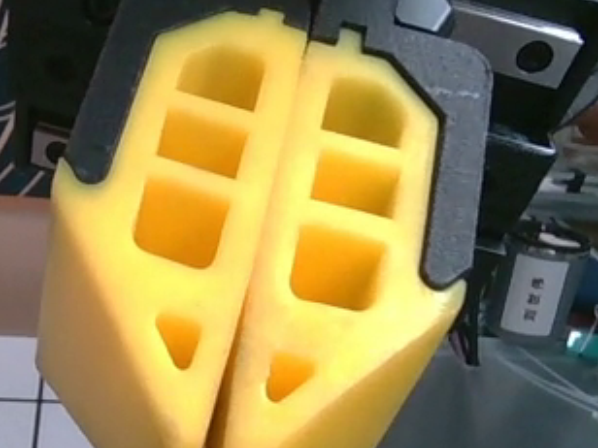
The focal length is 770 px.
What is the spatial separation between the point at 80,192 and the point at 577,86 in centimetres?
9.5

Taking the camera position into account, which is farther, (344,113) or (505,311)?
(505,311)

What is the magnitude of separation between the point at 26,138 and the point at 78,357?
0.267ft

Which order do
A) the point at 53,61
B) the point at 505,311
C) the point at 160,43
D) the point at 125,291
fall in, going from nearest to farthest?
the point at 125,291 < the point at 160,43 < the point at 53,61 < the point at 505,311

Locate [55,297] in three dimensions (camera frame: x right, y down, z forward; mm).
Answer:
(-30, 9, 90)

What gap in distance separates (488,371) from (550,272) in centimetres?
11.5

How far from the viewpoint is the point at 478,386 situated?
0.74m

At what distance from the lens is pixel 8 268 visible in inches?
27.86

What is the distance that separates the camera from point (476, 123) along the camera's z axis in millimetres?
109

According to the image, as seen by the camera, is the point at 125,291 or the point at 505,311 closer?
the point at 125,291

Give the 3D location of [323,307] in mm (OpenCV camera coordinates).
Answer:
(3, 9, 88)

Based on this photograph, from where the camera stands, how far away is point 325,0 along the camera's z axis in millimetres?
114

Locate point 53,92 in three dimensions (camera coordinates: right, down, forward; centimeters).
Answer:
(-4.7, -2.5, 14.4)

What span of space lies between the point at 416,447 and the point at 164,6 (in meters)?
0.59

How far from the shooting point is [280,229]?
0.09 m

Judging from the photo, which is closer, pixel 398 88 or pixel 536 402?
pixel 398 88

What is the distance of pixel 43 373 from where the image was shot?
0.10 metres

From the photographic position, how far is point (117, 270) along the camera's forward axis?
8.3 cm

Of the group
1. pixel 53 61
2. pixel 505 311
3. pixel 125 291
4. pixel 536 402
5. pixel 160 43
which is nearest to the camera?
pixel 125 291

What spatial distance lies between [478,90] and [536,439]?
0.63 meters

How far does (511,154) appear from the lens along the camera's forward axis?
14.4 centimetres

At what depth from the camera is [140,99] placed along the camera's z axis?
0.316 ft

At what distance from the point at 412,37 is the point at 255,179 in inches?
1.42
